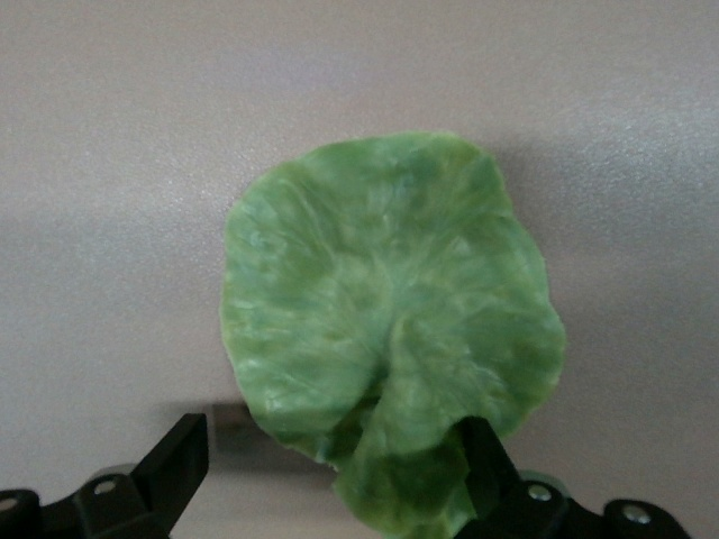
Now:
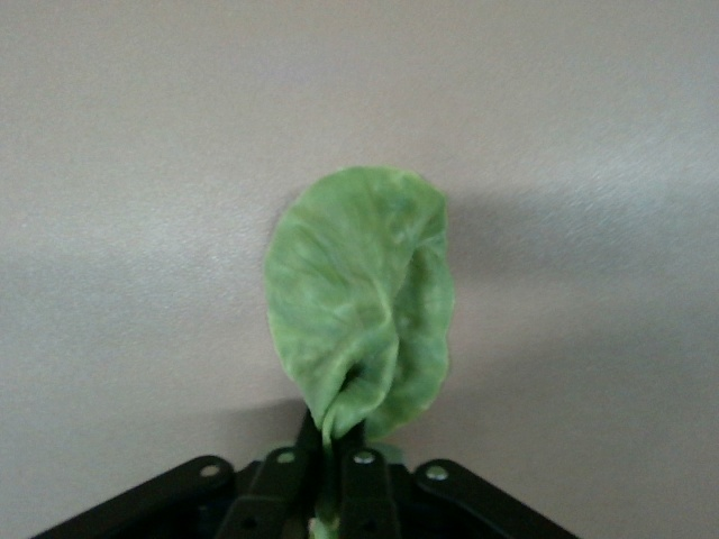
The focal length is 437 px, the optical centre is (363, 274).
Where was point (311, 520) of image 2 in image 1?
moved
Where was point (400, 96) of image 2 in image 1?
out of view
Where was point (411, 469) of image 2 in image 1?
on the gripper
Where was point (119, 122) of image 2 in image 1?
[194, 27]
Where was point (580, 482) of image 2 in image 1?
out of view
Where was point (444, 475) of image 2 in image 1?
on the gripper
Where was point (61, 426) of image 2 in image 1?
[136, 381]
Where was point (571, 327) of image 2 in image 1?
out of view
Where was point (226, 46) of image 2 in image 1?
out of view
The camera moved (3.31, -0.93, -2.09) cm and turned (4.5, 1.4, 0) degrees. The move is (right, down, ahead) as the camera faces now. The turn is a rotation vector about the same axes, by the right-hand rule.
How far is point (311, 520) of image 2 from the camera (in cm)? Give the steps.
In image 1: it moved, so can't triangulate
Depth: about 12.9 cm
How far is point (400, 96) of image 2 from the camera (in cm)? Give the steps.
In image 1: out of view, so can't triangulate
Depth: about 15.1 cm
